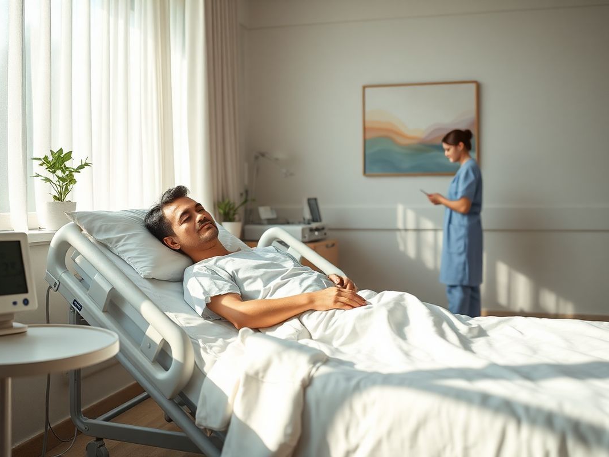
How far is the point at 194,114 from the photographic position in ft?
12.2

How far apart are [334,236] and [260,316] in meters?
2.99

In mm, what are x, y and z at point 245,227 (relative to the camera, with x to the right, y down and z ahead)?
(-435, -11, 4307)

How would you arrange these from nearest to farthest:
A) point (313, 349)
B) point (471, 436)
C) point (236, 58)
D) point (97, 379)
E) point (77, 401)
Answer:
point (471, 436), point (313, 349), point (77, 401), point (97, 379), point (236, 58)

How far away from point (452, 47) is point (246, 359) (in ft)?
12.4

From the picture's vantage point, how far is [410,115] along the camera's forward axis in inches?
182

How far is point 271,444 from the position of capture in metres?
1.36

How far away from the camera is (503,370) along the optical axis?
4.68ft

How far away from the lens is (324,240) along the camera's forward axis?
4.47m

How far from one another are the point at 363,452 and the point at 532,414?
37 cm

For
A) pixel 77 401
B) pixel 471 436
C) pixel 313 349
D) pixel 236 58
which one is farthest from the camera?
pixel 236 58

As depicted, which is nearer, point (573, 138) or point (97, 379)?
point (97, 379)

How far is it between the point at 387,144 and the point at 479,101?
0.77m

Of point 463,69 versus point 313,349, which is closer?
point 313,349

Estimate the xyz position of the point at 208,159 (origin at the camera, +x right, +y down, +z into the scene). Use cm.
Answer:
(-61, -44, 374)

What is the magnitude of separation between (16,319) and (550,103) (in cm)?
391

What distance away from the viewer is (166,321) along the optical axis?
5.38ft

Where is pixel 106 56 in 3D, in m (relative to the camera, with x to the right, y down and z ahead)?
(-0.96, -0.84, 2.86)

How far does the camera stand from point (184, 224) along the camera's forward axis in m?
2.25

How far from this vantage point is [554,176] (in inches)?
175

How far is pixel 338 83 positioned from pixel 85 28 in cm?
245

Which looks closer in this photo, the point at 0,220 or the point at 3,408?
the point at 3,408

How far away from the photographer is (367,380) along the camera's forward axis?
1.36m
